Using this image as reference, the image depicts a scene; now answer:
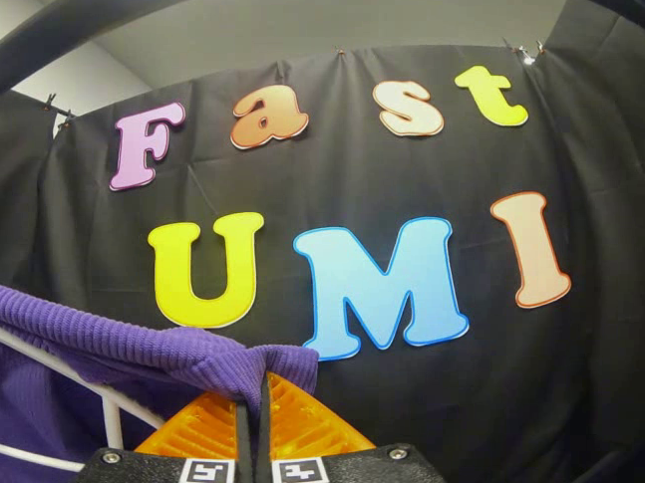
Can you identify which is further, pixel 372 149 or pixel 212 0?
pixel 212 0

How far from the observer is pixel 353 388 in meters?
0.568

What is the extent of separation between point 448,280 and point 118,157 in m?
1.020

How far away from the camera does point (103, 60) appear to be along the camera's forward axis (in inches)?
57.87

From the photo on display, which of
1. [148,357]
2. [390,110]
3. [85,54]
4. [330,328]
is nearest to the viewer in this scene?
[148,357]

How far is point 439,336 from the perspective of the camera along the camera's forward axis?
586mm

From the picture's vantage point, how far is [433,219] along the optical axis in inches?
26.11

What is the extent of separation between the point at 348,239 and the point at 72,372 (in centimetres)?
60.1

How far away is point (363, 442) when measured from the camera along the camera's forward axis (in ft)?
0.274

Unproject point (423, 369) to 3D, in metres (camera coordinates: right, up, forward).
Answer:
(0.211, -0.284, 0.567)

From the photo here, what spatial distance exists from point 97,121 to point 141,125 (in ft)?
0.834

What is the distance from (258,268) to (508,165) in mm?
668

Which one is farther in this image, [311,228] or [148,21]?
[148,21]

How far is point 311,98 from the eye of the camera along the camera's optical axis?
32.62 inches

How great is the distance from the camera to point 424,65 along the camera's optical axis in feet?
2.680

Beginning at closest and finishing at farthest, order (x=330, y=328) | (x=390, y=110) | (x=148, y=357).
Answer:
(x=148, y=357) → (x=330, y=328) → (x=390, y=110)

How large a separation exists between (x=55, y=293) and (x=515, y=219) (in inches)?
49.24

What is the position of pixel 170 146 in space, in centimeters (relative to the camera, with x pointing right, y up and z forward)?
(-44.4, 32.5, 83.9)

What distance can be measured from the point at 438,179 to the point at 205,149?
0.619 metres

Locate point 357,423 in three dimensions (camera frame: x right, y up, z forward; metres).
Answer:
(0.091, -0.408, 0.540)

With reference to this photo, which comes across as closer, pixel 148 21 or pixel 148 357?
pixel 148 357

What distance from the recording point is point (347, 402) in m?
0.557

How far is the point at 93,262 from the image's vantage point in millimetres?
736
